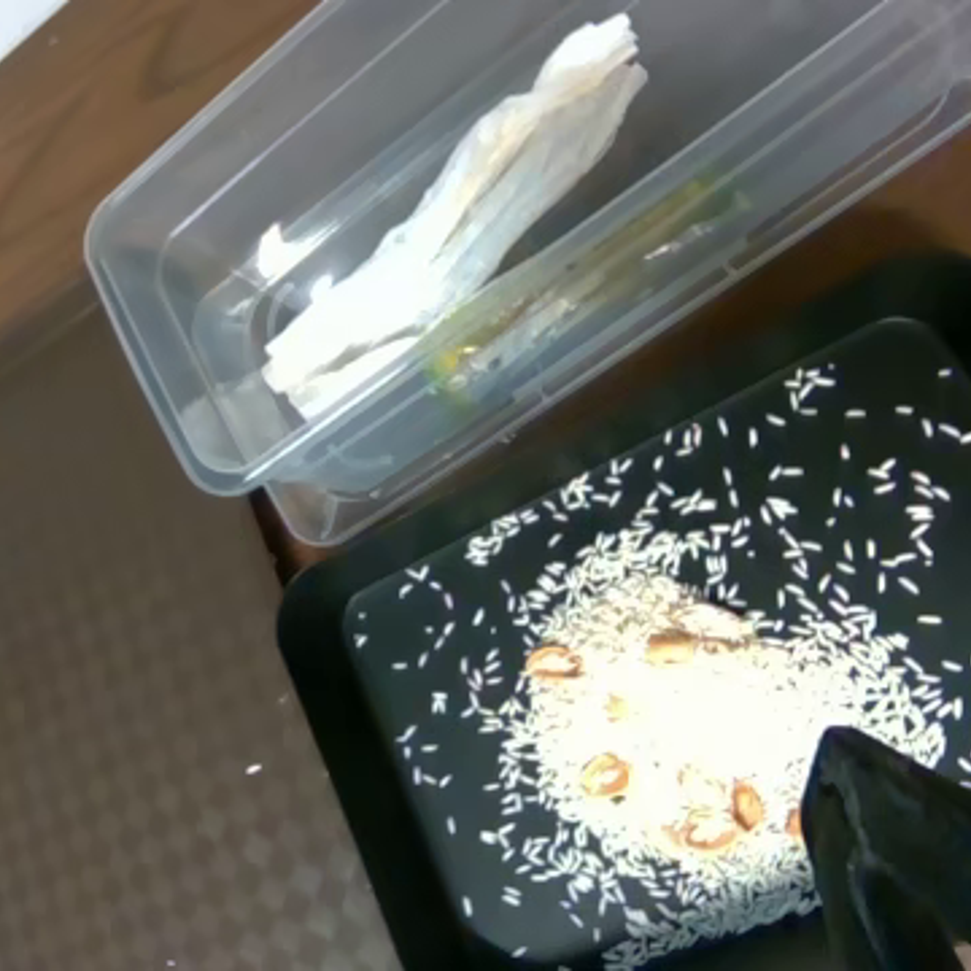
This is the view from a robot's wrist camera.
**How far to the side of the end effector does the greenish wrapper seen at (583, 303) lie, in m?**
0.081 to the right

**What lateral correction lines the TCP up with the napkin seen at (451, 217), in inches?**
1.4 to the right

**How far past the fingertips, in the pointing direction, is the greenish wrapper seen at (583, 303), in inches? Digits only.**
10.0

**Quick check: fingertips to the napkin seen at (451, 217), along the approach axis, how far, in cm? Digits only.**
29.8

